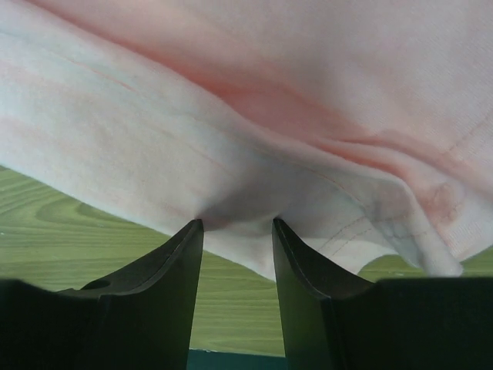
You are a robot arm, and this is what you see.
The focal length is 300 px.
Query: how much further does the gripper need to advance to be level with the fabric at <334, 117>
Result: In the pointing direction, the distance still to close between the jaws and the fabric at <334, 117> is 0.7 in.
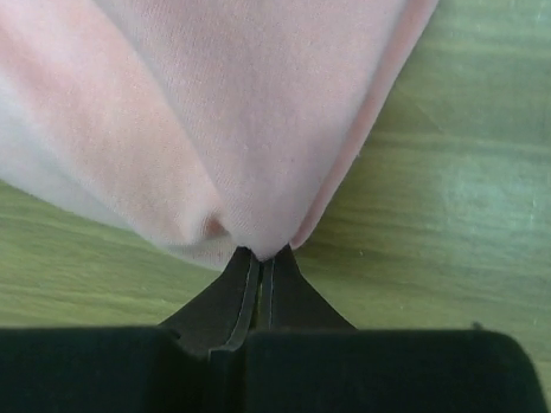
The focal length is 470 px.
Query: how much further does the gripper need to advance to be level with the pink cloth at <172, 68>
Result: In the pointing direction, the distance still to close between the jaws and the pink cloth at <172, 68> is 1.3 in.
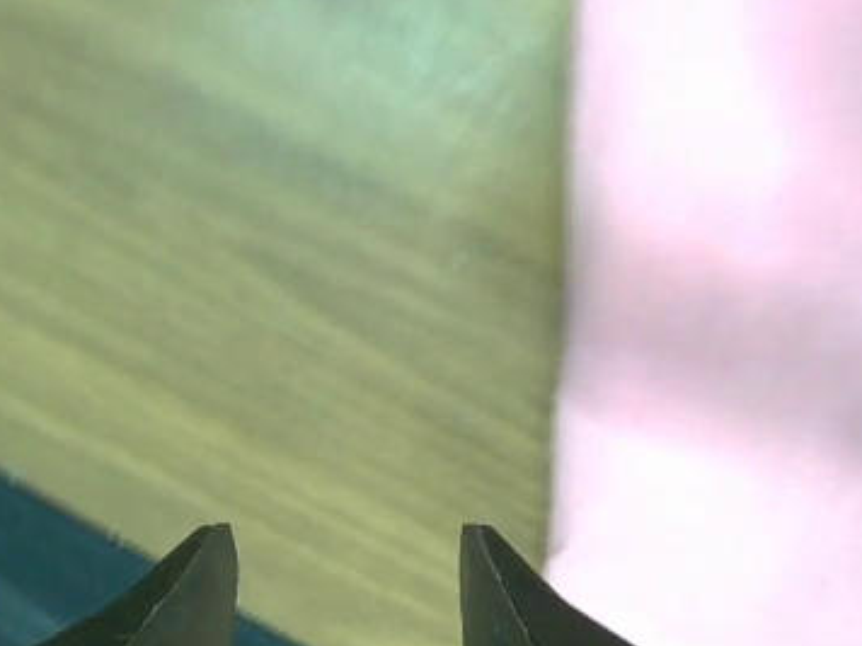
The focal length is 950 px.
Query: how much further does the gripper need to advance to be level with the pink cloth at <855, 393>
Result: In the pointing direction, the distance still to close between the jaws and the pink cloth at <855, 393> is 1.6 in.
